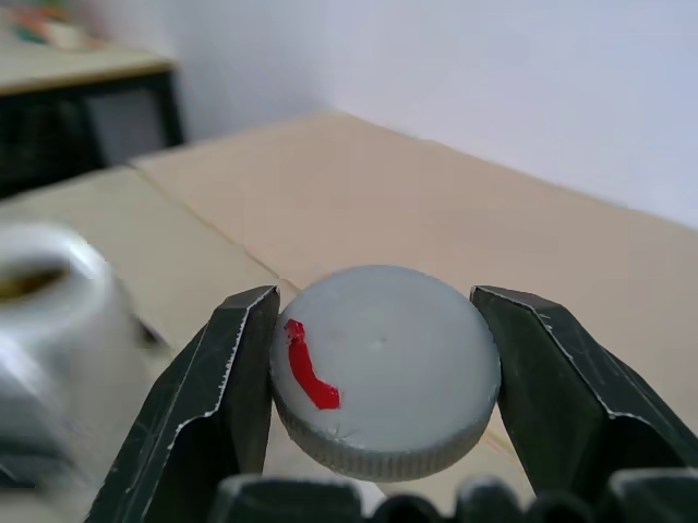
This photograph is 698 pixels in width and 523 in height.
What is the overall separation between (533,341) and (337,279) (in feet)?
0.14

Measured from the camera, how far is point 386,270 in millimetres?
102

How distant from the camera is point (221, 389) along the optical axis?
0.199 feet

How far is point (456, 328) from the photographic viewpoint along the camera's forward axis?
3.51 inches

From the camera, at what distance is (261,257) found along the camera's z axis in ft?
1.46

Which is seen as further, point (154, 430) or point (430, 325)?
point (430, 325)

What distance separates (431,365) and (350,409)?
0.70 inches

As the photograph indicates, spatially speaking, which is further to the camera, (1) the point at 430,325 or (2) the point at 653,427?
(1) the point at 430,325

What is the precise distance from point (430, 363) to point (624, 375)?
1.24 inches

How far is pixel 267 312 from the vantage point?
87 millimetres

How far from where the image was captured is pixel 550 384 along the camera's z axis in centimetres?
6.8

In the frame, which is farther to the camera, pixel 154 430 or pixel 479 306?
pixel 479 306

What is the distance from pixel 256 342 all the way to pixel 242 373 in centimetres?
1.0

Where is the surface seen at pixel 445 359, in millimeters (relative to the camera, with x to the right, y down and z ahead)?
(20, 19, 83)

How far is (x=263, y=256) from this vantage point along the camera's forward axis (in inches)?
17.59

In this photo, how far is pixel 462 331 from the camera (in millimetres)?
89

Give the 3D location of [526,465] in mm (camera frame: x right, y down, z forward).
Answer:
(33, 37, 76)

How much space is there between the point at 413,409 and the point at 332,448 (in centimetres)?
1.6

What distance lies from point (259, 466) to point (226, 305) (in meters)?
0.03

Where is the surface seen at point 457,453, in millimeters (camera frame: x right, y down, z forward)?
(20, 34, 75)

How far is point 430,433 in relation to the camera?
0.238 feet
